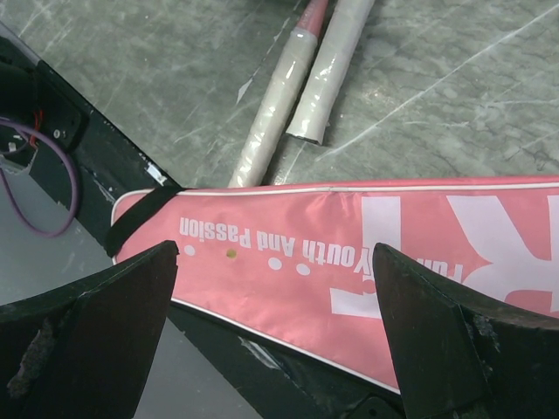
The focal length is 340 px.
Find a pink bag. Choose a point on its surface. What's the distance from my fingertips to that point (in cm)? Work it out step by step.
Where the fingertips would meet: at (273, 250), depth ~ 14.9 cm
Pink bag: at (276, 259), depth ~ 27.9 cm
Forward = object depth - fingertip depth = 27.9 - 14.9 = 13.0 cm
Right of the fingertips ~ -0.3 cm
Down from the fingertips ~ 2.4 cm
Distance = sqrt(forward**2 + right**2 + down**2) = sqrt(13.0**2 + (-0.3)**2 + 2.4**2) = 13.2 cm
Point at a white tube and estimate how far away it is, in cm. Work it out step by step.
Location: (307, 126)
Opposite edges: (316, 61), (346, 72)
Size in the image = sqrt((346 - 316)**2 + (72 - 61)**2) = 32 px
True size ~ 2.6 cm
Distance = focal length * true size / size in the image = 340 * 2.6 / 32 = 27.6 cm
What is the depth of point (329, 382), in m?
0.296
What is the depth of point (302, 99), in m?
0.277
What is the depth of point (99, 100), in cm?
39.1
